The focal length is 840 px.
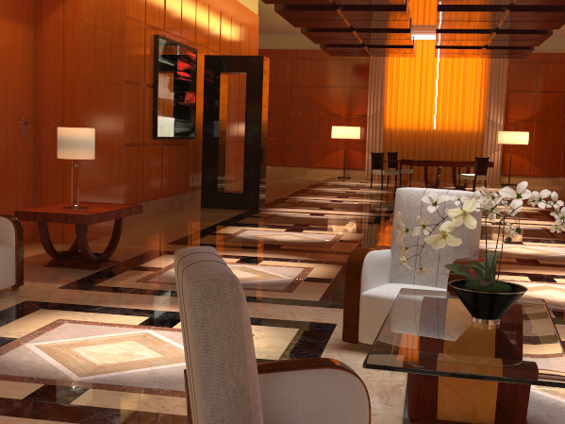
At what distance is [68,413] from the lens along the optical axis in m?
3.74

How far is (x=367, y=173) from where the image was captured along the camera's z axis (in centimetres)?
2471

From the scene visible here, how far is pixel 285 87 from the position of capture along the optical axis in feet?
82.2

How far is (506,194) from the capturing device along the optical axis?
3.72 m

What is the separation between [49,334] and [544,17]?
11.1 m

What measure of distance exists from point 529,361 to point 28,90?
23.2 ft

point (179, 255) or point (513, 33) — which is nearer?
point (179, 255)

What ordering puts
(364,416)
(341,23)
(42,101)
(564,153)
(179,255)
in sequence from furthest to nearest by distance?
(564,153) → (341,23) → (42,101) → (364,416) → (179,255)

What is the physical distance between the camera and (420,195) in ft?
17.3

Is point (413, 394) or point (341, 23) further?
point (341, 23)

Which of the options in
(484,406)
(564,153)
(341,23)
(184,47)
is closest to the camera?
(484,406)

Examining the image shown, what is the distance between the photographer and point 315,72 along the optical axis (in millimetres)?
24858

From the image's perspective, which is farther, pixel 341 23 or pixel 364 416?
pixel 341 23

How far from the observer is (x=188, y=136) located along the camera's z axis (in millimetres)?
13306

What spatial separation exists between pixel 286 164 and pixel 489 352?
22.2m

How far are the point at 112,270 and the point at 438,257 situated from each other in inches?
135

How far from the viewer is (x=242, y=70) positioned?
13497 millimetres

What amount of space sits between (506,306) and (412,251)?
1.66 m

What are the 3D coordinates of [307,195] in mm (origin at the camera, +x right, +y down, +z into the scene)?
(524, -330, 17286)

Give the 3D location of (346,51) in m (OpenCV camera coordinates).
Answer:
(1.55, -3.88, 20.34)

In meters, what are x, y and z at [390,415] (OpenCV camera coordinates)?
(0.50, 0.94, 3.88)

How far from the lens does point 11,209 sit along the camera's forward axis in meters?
8.61

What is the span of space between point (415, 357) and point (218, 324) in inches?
53.2
